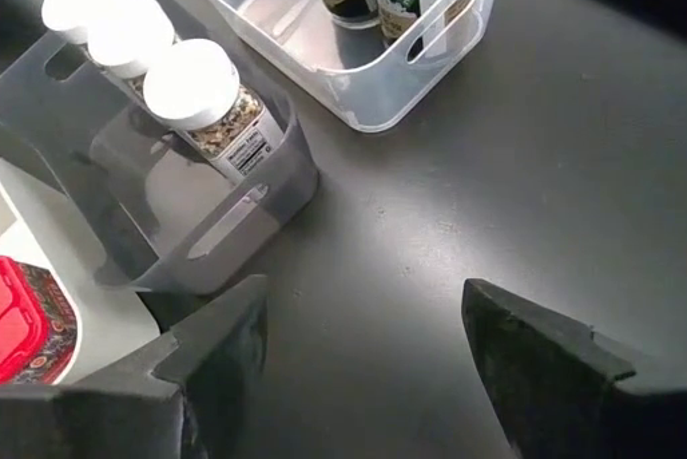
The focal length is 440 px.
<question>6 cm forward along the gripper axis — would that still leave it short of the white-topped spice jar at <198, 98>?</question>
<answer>yep</answer>
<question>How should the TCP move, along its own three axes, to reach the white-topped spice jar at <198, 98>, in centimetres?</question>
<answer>left 7.0, up 3.8 and forward 11.5</answer>
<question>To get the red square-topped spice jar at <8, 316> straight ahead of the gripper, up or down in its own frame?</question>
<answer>down</answer>
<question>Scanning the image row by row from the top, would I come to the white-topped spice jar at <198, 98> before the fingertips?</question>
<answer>yep</answer>
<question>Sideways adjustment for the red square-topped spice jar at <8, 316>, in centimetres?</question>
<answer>left 17.8</answer>
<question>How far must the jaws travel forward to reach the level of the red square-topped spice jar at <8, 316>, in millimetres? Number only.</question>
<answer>101</answer>
